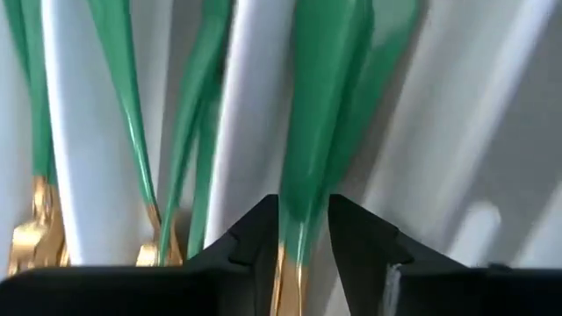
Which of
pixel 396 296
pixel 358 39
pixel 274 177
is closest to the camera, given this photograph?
pixel 396 296

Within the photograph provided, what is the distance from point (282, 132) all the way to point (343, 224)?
0.125 feet

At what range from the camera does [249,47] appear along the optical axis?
8.2 cm

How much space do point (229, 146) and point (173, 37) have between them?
0.165 ft

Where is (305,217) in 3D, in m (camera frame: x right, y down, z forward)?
(0.009, 0.022, 0.108)

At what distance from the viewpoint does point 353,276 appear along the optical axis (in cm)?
8.3

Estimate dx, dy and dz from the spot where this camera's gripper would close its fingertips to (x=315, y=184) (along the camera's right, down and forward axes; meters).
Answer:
(0.002, -0.009, -0.007)

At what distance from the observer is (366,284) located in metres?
0.074

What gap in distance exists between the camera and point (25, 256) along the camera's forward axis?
0.448 ft

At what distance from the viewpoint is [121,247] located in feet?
0.426

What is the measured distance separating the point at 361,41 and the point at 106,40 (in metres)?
0.087

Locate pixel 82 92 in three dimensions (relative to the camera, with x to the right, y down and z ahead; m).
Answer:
(-0.072, -0.024, 0.103)

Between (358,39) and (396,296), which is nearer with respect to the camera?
(396,296)

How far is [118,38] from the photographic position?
0.324 feet

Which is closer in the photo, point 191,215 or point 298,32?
point 298,32

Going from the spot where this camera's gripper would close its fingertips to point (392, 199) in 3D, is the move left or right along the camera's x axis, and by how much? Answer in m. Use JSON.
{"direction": "right", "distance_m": 0.032}

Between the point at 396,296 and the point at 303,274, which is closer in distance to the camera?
the point at 396,296

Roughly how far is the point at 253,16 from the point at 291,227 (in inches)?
2.90

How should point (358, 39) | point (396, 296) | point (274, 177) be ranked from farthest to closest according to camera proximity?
point (274, 177) > point (358, 39) > point (396, 296)

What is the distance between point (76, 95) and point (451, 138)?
0.438ft

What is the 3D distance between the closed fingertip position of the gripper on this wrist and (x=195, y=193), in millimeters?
46

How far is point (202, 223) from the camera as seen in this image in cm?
11.8

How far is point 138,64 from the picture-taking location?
0.108 metres

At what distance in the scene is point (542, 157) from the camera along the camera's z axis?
0.314 ft

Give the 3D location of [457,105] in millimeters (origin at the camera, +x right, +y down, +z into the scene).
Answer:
(59, -18, 96)

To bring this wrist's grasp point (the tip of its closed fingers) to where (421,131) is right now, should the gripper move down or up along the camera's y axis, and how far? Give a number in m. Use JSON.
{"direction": "up", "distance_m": 0.028}

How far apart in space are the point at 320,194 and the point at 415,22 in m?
0.065
